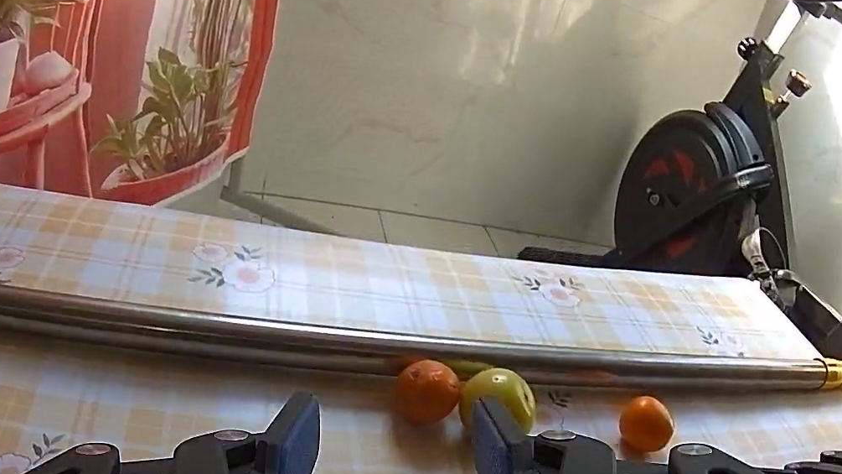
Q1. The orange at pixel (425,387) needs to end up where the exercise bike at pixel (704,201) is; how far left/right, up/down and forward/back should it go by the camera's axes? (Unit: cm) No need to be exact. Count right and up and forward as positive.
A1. 64, 20, 85

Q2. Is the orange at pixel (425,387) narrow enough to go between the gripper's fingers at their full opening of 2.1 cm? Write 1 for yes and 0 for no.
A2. 0

